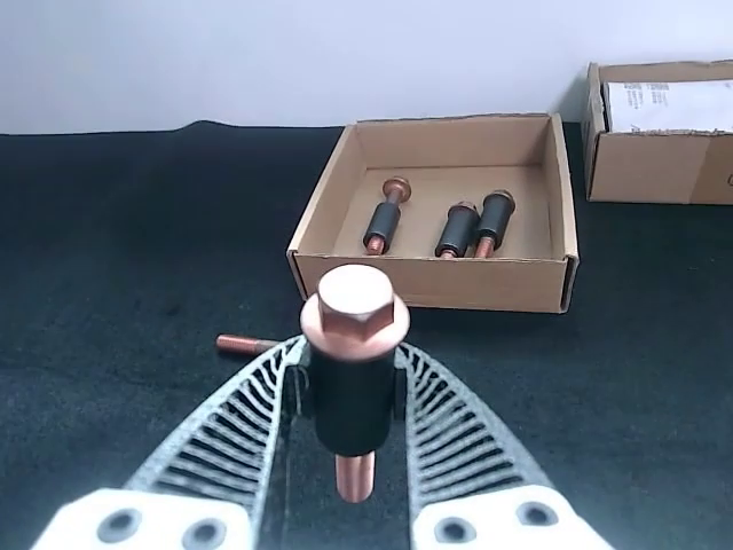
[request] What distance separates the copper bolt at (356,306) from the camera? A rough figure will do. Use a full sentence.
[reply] The distance from the camera to the copper bolt at (356,306) is 10 centimeters.
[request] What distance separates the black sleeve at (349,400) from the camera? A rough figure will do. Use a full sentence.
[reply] The distance from the camera to the black sleeve at (349,400) is 12 centimeters.
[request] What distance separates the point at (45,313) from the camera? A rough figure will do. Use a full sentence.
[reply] The distance from the camera to the point at (45,313) is 35 centimeters.
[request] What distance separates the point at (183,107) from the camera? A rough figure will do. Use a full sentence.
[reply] The distance from the camera to the point at (183,107) is 50 centimeters.
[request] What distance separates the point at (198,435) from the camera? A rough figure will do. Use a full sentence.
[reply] The distance from the camera to the point at (198,435) is 9 centimeters.
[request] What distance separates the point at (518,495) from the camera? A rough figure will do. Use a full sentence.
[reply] The distance from the camera to the point at (518,495) is 8 centimeters.
